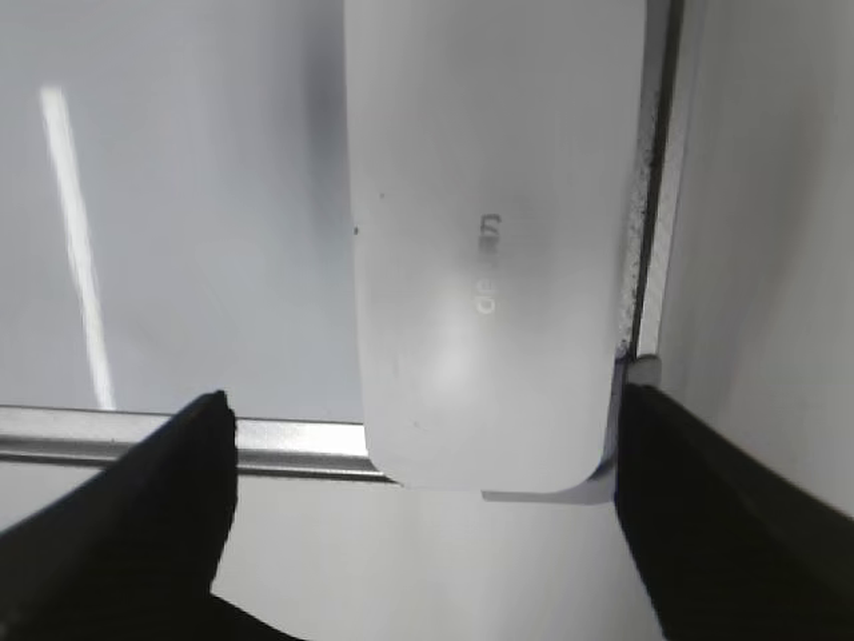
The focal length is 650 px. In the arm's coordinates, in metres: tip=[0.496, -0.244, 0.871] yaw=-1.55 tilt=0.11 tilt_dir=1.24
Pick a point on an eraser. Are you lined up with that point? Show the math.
Eraser: at (487, 239)
Going straight down, the gripper lands at: (440, 314)
Gap right in the picture ≈ 0.011 m
Gap up in the picture ≈ 0.021 m
Picture right, in the arm's axes = (cos(yaw), sin(yaw)) = (cos(-1.55), sin(-1.55)) = (0.021, -1.000)
Picture up, in the arm's axes = (-sin(yaw), cos(yaw)) = (1.000, 0.021)
Move = gap right * picture right + gap up * picture up = 0.011 * (0.021, -1.000) + 0.021 * (1.000, 0.021) = (0.021, -0.011) m
New position = tip + move = (0.496, -0.244) + (0.021, -0.011) = (0.517, -0.255) m
Length of the move = sqrt(0.021^2 + (-0.011)^2) = 0.024 m
Lined up (within 0.02 m)? 0.024 >= 0.02, so no
